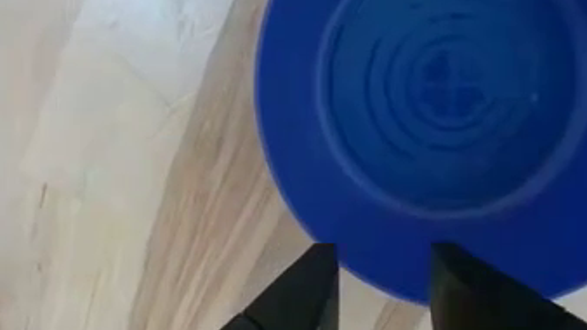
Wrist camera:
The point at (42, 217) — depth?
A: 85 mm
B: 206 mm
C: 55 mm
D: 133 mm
B: 206 mm
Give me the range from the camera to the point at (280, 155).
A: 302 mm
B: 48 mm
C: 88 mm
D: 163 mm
D: 163 mm
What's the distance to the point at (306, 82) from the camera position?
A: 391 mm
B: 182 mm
B: 182 mm
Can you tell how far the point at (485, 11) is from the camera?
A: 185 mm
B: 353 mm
A: 185 mm
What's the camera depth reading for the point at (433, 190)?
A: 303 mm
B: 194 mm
B: 194 mm
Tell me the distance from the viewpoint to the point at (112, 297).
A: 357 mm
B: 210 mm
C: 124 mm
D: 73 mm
B: 210 mm
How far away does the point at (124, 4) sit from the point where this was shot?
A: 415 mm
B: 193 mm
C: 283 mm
B: 193 mm
